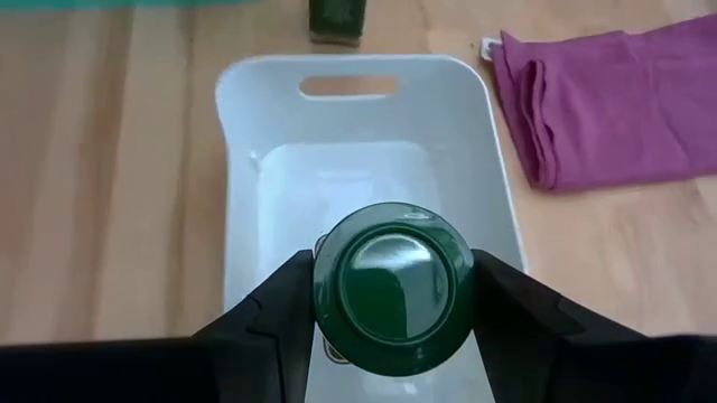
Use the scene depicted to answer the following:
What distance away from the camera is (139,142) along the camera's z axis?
0.249 m

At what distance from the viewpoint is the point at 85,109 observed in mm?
255

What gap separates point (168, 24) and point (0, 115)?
13.1cm

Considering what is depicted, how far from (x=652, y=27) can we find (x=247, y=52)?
0.355 meters

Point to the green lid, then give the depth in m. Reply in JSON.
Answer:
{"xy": [392, 284], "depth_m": 0.091}

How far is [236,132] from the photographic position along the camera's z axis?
200mm

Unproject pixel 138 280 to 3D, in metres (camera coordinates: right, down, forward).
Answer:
(-0.135, 0.047, 0.220)

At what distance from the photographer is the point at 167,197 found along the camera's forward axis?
0.238 meters

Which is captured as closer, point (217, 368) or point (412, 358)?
point (217, 368)

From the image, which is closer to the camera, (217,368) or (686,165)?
(217,368)

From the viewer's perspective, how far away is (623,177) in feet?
0.846

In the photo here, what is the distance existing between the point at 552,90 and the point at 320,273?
254mm

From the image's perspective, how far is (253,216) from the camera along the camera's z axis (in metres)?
0.230

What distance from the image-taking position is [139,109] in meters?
0.258

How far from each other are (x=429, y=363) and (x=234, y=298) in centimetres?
11.9

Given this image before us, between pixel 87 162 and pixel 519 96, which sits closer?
pixel 87 162

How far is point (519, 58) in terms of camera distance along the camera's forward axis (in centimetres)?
27.4

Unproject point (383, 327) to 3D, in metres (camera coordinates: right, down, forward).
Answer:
(0.006, 0.030, 0.089)
